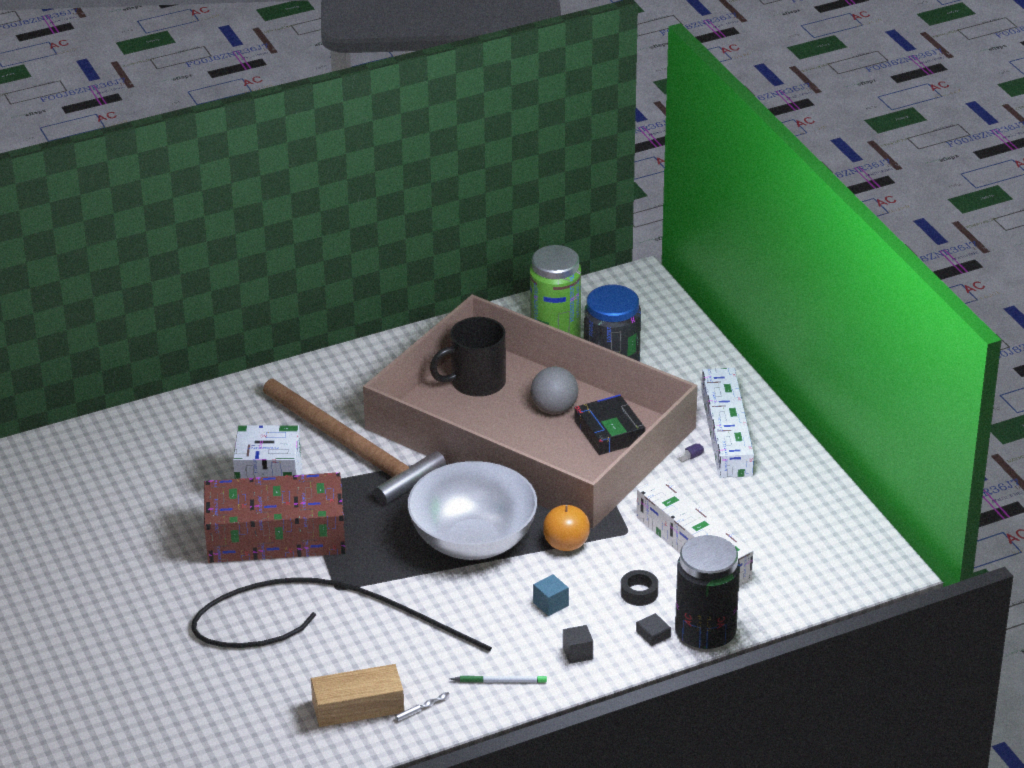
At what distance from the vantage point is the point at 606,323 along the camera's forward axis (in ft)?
12.976

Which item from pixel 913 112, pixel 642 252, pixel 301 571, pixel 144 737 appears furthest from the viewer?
pixel 913 112

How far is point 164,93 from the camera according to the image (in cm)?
584.7

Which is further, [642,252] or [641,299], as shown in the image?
[642,252]

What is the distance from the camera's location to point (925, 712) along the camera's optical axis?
360.5 cm

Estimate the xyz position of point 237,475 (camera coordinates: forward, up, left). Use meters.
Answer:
(3.792, -0.123, 0.368)

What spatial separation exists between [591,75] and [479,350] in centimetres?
47.9

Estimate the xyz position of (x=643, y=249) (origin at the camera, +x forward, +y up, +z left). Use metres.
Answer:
(5.388, 0.256, -0.250)

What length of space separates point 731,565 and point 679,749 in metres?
0.242

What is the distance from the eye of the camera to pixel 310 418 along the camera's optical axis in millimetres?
3934

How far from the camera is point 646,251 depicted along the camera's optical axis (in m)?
5.383

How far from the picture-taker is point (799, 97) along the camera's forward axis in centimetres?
581.4

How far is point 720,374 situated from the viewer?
13.028 feet

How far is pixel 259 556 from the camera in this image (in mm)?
3722

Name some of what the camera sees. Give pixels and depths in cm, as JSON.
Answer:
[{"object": "jar", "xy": [556, 288], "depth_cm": 399.4}, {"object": "box", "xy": [727, 423], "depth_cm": 388.4}]

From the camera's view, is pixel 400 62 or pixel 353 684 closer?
pixel 353 684

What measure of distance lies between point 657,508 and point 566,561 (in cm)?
13.9

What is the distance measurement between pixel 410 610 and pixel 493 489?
239 millimetres
